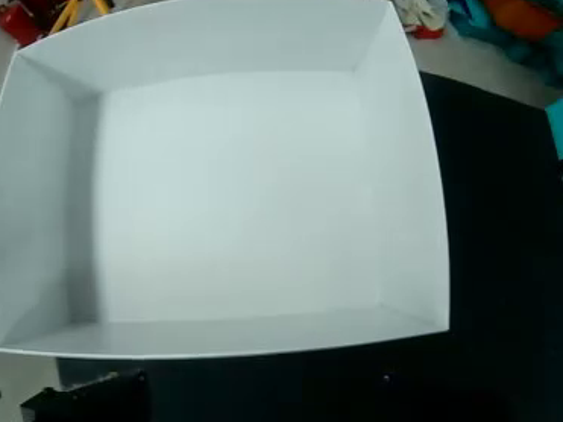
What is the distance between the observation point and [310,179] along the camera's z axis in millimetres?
354

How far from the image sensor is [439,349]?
33.7 centimetres

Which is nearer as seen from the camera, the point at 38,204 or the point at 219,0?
the point at 219,0

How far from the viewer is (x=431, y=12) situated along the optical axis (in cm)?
116.3

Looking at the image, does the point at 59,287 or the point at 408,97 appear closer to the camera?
the point at 408,97

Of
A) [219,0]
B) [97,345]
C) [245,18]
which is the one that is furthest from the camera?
[245,18]

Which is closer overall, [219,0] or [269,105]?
[219,0]

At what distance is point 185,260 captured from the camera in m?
0.331

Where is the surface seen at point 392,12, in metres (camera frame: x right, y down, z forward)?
(0.104, -0.190, 0.248)

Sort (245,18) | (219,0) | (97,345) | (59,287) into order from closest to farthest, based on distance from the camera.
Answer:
(97,345), (219,0), (245,18), (59,287)

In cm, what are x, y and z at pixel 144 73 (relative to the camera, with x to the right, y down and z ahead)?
(-15.8, -17.1, 33.6)

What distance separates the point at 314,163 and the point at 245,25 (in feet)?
0.553

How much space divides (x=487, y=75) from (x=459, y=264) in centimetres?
143.3

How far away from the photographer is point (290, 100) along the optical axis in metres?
0.366

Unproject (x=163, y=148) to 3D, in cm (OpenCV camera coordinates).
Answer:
(-13.4, -7.6, 34.8)

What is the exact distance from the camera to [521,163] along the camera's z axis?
1.279 feet

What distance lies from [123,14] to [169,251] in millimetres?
252

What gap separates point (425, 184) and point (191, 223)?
23.6cm

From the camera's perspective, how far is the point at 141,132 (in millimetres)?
349

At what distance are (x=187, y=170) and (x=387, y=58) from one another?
24.1 cm

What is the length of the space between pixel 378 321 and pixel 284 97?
0.265 metres

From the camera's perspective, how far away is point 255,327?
0.278 meters

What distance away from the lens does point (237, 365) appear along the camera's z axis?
318 mm
